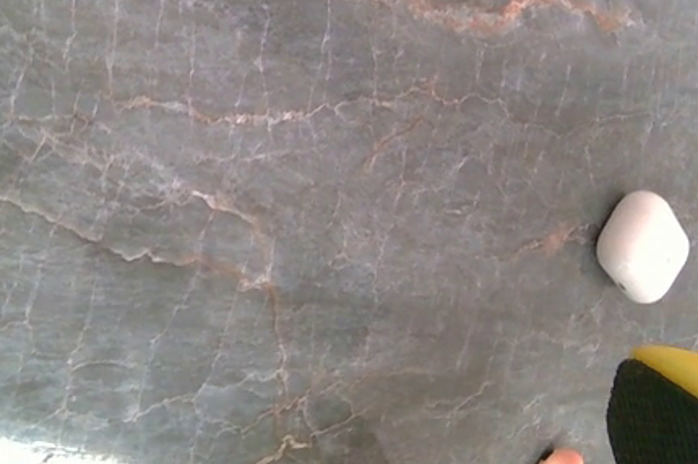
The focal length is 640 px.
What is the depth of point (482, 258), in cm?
26.5
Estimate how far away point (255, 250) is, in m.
0.200
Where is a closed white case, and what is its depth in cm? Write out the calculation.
Position in the image: (641, 245)
Edges: (611, 278), (675, 215)
Apparent size = √((675 - 611)² + (278 - 215)²) = 90 px
Actual size ≈ 4.3 cm
Depth = focal length × actual size / apparent size = 640 × 4.3 / 90 = 30.6 cm
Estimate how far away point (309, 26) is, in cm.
19.4
